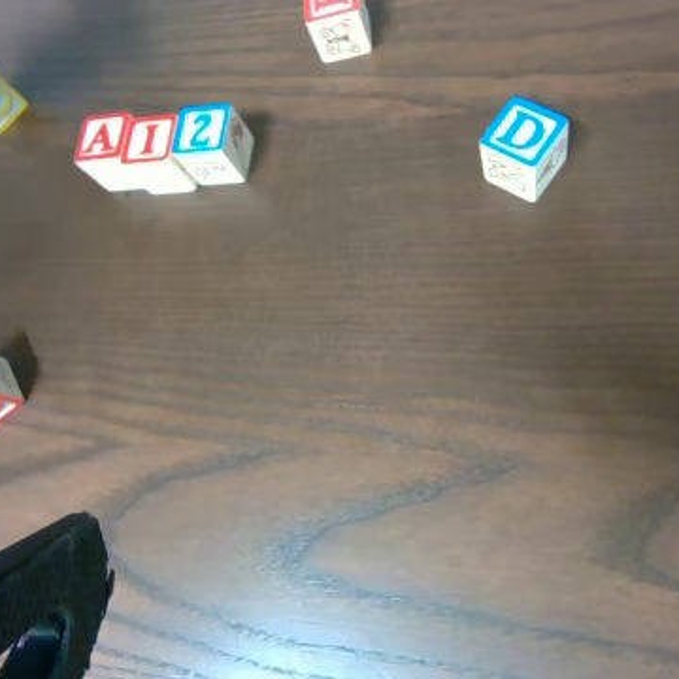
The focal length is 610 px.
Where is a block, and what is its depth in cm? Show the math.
Position in the image: (523, 142)
Opposite edges: (503, 189), (544, 108)
Size in pixels = sqrt((544 - 503)^2 + (189 - 108)^2) = 91 px
Actual size: about 4.0 cm
Depth = focal length * actual size / size in pixels = 610 * 4.0 / 91 = 26.8 cm
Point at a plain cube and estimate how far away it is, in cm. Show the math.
Position in the image: (155, 170)
Opposite edges: (143, 117), (164, 192)
Size in pixels = sqrt((164 - 143)^2 + (192 - 117)^2) = 78 px
Actual size: about 3.9 cm
Depth = focal length * actual size / size in pixels = 610 * 3.9 / 78 = 30.5 cm
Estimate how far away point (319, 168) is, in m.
0.328
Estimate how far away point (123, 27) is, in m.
0.397
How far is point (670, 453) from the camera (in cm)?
24.6
